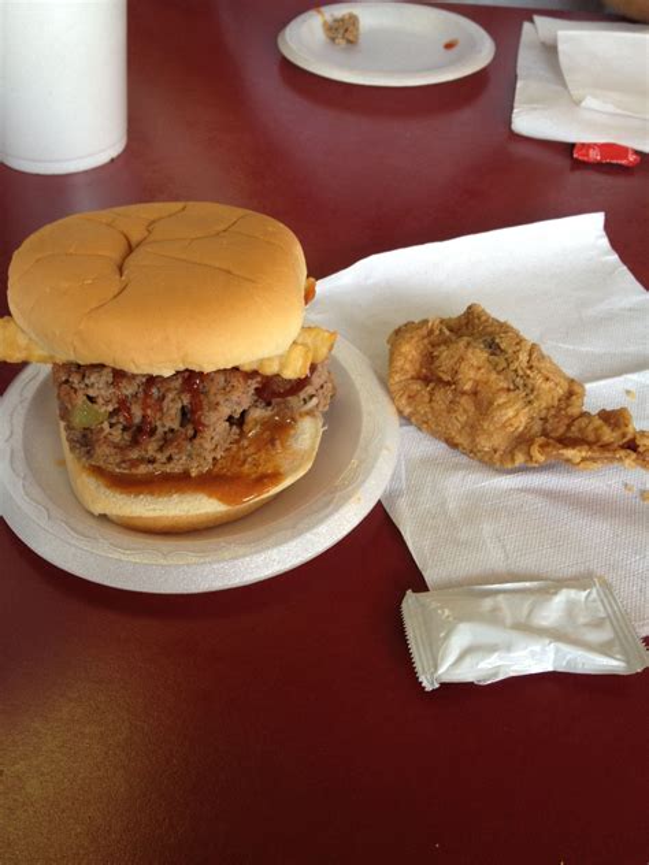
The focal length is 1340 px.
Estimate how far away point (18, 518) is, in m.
0.522
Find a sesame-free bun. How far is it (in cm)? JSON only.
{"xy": [159, 286], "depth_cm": 49.0}
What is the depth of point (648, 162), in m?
0.838
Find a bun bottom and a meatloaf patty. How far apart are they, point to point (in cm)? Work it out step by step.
Bun bottom: at (188, 501), depth ≈ 51.2 cm
Meatloaf patty: at (174, 414), depth ≈ 51.3 cm
Difference in the image plane ≈ 3.4 cm
Depth difference = 51.3 - 51.2 = 0.1 cm
Distance = √(difference in the image plane² + depth difference²) = √(3.4² + 0.1²) = 3.4 cm
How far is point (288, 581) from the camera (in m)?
0.519
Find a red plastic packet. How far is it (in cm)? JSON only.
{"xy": [605, 153], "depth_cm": 82.5}
